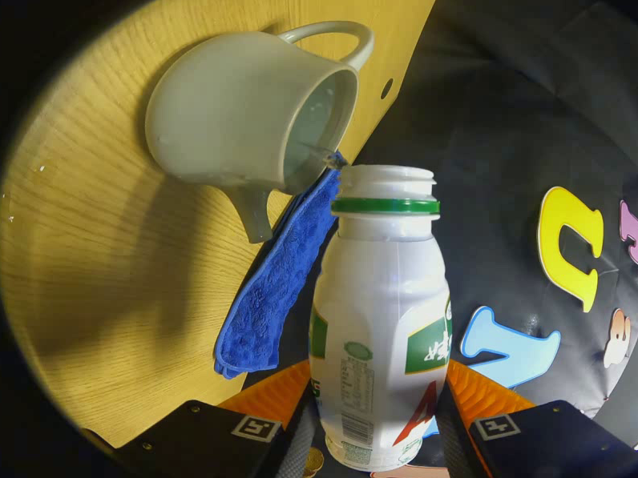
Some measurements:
need distance the surface at column 510, row 111 to the bottle at pixel column 381, row 315
(Unit: m)
Answer:
Straight line: 0.731 meters.
Judging from the image, how far is the surface at column 576, row 239 from the surface at column 460, row 292 in m?
Answer:
Around 0.364 meters.
Given the bottle at pixel column 381, row 315 and the surface at column 510, row 111, return the one farther from the camera.
Answer:
Looks like the surface at column 510, row 111.
What's the distance to the surface at column 455, row 205 from the camera position in m?
Answer:
Looks like 0.436 meters.
How far is the surface at column 527, row 80 from me, looking through this camera in m?
Answer:
Around 0.403 meters.
How far into the scene is the surface at column 576, row 239, counting from the camera in m?
Answer:
Depth: 0.365 meters.
Which of the surface at column 435, row 356 and the surface at column 551, row 117 is at the front, depth-wise?
Answer:
The nearer one is the surface at column 435, row 356.
Quick check: how far is the surface at column 551, row 117 from the surface at column 455, row 205 in m?
Answer:
Approximately 0.503 meters.
